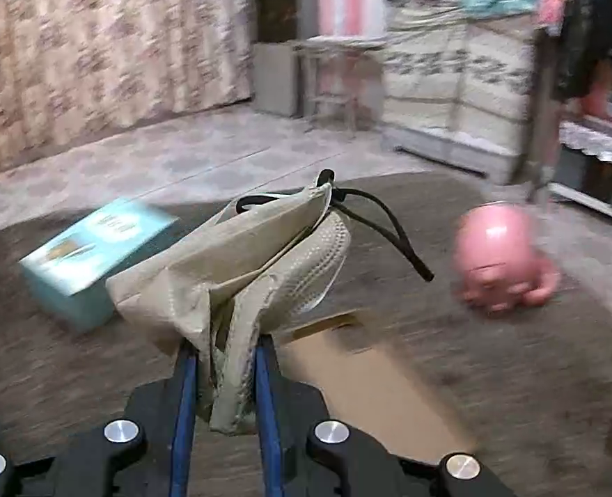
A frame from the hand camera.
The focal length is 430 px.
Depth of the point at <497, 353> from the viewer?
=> 31.2 cm.
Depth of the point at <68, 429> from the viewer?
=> 22.5 cm.
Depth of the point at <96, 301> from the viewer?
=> 29.1 cm.
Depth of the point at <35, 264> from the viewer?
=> 28.8 cm.
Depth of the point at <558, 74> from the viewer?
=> 153.8 cm.
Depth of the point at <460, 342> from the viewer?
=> 32.4 cm.
